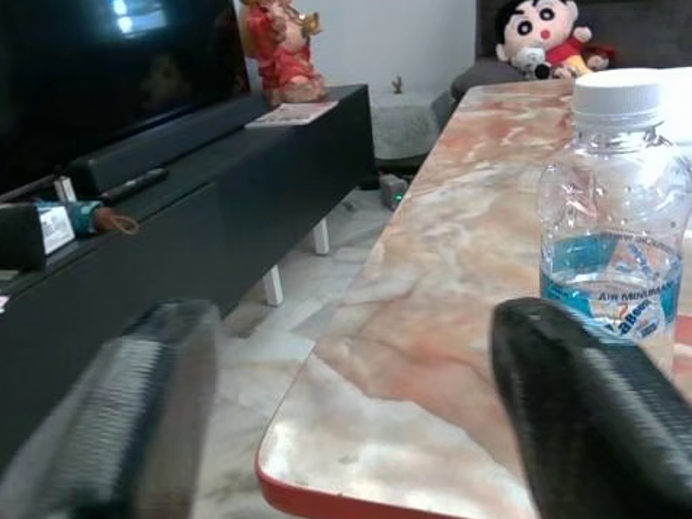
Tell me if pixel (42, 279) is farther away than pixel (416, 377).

yes

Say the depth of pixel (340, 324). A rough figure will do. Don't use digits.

thirty-six centimetres

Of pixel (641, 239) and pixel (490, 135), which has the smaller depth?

pixel (641, 239)

